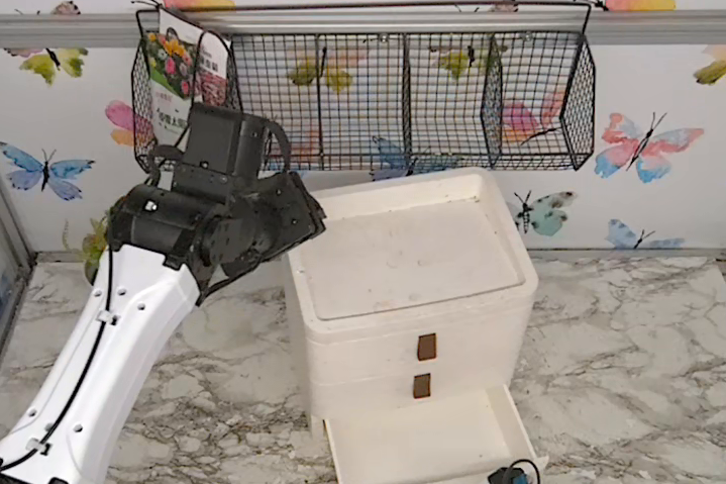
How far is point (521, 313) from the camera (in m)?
0.865
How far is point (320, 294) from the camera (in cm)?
85.9
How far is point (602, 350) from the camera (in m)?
1.117
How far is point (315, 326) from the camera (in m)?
0.826
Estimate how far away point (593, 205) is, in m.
1.190
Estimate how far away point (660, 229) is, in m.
1.238
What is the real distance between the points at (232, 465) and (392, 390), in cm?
24.1
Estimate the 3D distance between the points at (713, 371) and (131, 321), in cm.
88.2
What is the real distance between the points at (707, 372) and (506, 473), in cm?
48.0
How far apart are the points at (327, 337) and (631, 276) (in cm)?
61.7
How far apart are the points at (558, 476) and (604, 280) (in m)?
0.369
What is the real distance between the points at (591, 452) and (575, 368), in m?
0.137
